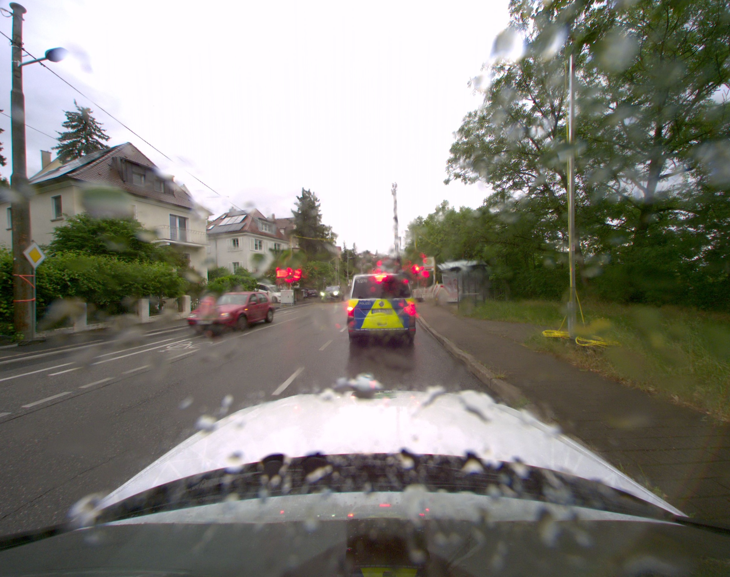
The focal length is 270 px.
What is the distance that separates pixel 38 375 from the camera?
4931 mm

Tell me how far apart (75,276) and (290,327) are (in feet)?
23.7

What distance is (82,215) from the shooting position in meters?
14.4

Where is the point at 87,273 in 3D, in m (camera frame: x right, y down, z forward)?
(-9.95, -0.45, 9.60)

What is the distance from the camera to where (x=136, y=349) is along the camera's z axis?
22.9 ft

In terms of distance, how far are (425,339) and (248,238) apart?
107 ft

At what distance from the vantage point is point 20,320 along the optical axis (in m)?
8.14

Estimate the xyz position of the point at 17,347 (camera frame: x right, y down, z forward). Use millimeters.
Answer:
(-9084, 1529, 7032)

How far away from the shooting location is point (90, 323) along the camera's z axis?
974cm

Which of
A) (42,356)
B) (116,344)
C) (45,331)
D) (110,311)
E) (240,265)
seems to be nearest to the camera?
(42,356)

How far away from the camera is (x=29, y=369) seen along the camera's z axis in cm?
544

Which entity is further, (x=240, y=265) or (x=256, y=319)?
(x=240, y=265)

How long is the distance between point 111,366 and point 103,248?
11.5 m

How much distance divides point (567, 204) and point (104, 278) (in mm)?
14562

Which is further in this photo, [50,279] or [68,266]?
[68,266]

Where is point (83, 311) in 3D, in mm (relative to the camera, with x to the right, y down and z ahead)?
(-9902, 843, 9425)

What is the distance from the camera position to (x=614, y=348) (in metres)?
4.23

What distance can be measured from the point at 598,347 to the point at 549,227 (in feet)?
30.9

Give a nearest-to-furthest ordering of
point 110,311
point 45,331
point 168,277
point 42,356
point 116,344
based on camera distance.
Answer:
1. point 42,356
2. point 116,344
3. point 45,331
4. point 110,311
5. point 168,277

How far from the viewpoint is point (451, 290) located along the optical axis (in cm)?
1901

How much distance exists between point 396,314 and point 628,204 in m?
13.9

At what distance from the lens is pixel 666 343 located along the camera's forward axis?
4081 millimetres
